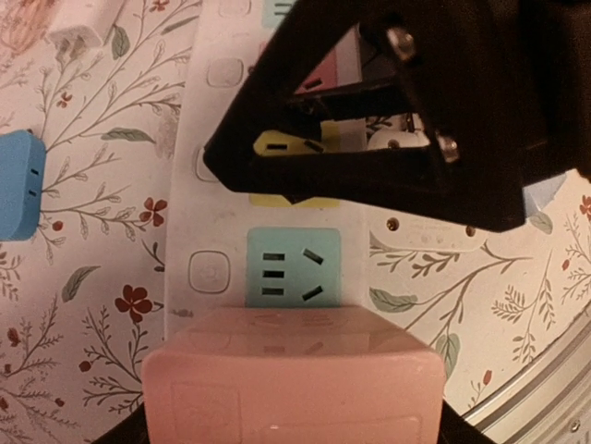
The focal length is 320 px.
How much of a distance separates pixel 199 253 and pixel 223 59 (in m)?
0.083

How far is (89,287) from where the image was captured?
13.7 cm

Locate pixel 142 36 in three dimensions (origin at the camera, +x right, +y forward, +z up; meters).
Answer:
(-0.094, 0.159, 0.113)

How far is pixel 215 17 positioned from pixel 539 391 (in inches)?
10.94

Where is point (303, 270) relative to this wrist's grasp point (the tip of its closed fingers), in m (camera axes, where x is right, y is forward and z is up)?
(0.003, 0.017, 0.033)

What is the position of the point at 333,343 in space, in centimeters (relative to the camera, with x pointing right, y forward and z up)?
(0.8, 6.0, -2.6)

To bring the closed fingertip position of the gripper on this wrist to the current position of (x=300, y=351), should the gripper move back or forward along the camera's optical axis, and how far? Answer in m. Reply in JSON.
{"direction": "back", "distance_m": 0.038}

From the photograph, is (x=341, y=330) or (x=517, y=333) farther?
(x=517, y=333)

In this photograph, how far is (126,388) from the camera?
0.130 metres

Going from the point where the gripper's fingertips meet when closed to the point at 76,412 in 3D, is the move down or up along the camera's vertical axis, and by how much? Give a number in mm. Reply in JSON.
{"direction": "down", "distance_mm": 58}

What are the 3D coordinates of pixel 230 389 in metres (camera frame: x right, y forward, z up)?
(-0.011, 0.049, -0.030)

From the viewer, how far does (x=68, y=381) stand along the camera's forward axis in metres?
0.128

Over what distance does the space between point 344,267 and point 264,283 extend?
1.15 inches

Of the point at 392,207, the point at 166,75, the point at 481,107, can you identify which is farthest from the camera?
the point at 166,75

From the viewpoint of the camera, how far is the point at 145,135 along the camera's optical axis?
0.489ft

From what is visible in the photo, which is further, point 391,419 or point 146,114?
point 146,114

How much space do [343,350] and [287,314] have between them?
0.043 meters

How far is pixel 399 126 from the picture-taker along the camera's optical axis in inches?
5.81

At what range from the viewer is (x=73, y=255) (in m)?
0.139

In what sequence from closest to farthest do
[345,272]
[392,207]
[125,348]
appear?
1. [392,207]
2. [345,272]
3. [125,348]

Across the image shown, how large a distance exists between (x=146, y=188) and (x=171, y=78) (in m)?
0.064

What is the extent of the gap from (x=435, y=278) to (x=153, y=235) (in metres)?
0.139

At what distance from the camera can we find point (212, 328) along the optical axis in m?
0.071

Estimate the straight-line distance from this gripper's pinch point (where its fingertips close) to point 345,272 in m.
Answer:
0.041

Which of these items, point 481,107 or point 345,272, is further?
point 345,272

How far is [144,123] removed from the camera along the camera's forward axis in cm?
15.0

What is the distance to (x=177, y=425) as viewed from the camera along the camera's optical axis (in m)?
0.047
